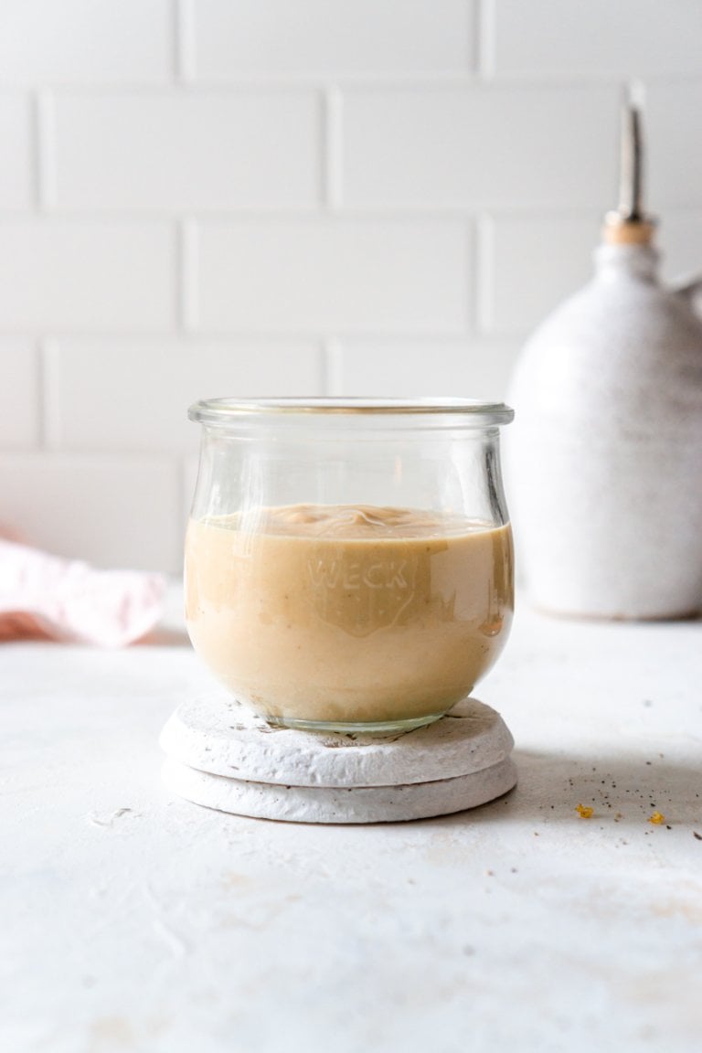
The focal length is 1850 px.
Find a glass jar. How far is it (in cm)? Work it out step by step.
Location: (349, 556)
Edge pixels: (346, 729), (353, 401)
Span in the image = √((353 − 346)² + (729 − 401)²) = 328 px
Physical span ≈ 7.4 cm
Depth = focal length × physical span ÷ span in the image = 1850 × 7.4 ÷ 328 = 41.7 cm
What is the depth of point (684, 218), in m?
0.699
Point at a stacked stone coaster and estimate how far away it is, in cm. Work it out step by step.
Location: (335, 767)
Edge pixels: (164, 763), (515, 770)
Span in the image = √((515 − 164)² + (770 − 763)²) = 351 px
Physical span ≈ 7.9 cm
Depth = focal length × physical span ÷ span in the image = 1850 × 7.9 ÷ 351 = 41.6 cm
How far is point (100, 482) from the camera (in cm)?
73.7
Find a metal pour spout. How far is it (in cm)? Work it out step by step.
Location: (630, 185)
Edge pixels: (627, 243), (632, 92)
Span in the image = √((632 − 627)² + (243 − 92)²) = 151 px
Physical span ≈ 5.3 cm
Depth = focal length × physical span ÷ span in the image = 1850 × 5.3 ÷ 151 = 64.9 cm
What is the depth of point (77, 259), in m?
0.722
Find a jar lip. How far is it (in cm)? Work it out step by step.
Location: (348, 409)
Edge pixels: (190, 406), (513, 412)
Span in the image = √((513 − 190)² + (412 − 406)²) = 323 px
Physical span ≈ 7.3 cm
Depth = focal length × physical span ÷ span in the image = 1850 × 7.3 ÷ 323 = 41.8 cm
